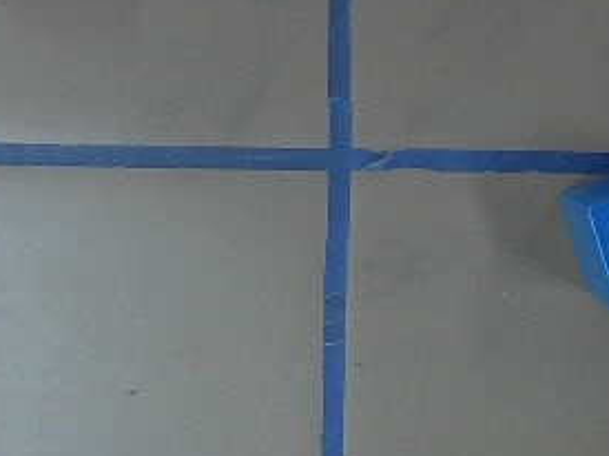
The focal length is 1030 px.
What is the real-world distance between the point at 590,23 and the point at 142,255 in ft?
0.73

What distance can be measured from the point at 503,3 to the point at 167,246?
0.18 metres

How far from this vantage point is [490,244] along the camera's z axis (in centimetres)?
46.5

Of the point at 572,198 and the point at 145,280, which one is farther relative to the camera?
the point at 145,280

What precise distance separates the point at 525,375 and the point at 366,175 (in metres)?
0.12

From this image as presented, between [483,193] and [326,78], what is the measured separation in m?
0.09

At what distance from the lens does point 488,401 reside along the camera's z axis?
1.559ft

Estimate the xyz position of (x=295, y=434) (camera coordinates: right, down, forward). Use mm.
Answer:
(-4, 97, 479)

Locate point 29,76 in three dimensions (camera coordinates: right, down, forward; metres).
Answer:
(-0.120, -0.066, 0.460)

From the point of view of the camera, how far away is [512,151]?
1.506 ft

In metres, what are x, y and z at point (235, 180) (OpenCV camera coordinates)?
(-0.031, -0.021, 0.464)

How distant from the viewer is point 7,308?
474 mm

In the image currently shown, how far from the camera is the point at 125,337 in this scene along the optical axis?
0.47 meters

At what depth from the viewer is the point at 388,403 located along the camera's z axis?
1.563 ft

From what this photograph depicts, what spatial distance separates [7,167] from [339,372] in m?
0.18

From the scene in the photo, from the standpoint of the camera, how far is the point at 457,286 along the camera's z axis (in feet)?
1.53

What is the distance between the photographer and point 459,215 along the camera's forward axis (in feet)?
1.52

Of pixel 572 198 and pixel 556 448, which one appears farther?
pixel 556 448

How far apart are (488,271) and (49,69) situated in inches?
8.44

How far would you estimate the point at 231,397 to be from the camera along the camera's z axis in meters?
0.48

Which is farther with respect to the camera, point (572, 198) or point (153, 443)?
point (153, 443)
